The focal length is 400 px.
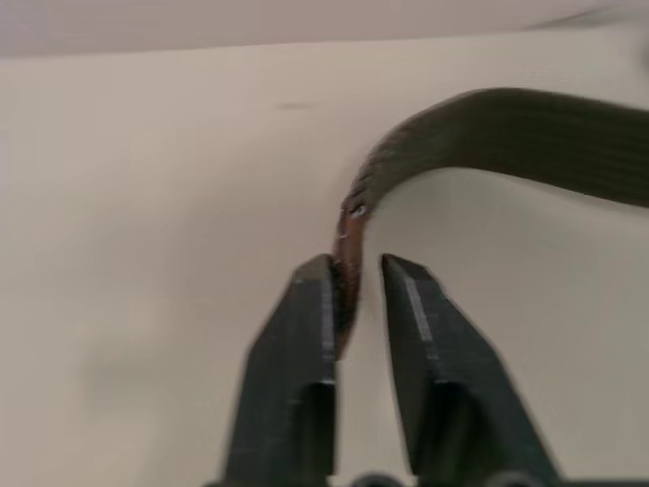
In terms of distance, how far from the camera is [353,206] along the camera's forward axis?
0.317 ft

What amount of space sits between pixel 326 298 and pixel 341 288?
13 millimetres

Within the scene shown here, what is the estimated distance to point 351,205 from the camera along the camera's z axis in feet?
0.319

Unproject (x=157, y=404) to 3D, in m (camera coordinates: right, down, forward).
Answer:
(-0.036, 0.035, 0.085)

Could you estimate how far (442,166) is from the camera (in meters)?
0.137

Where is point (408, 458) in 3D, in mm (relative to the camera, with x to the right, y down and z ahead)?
(15, 40, 73)

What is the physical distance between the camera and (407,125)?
0.116 metres

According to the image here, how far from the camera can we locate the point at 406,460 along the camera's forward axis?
75mm

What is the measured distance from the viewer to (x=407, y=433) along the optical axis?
0.073m

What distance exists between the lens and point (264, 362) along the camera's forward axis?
0.065m

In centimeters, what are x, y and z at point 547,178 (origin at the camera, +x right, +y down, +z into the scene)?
(8.1, -2.3, 14.6)

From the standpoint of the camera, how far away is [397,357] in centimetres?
7.7

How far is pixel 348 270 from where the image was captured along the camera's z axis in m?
0.088
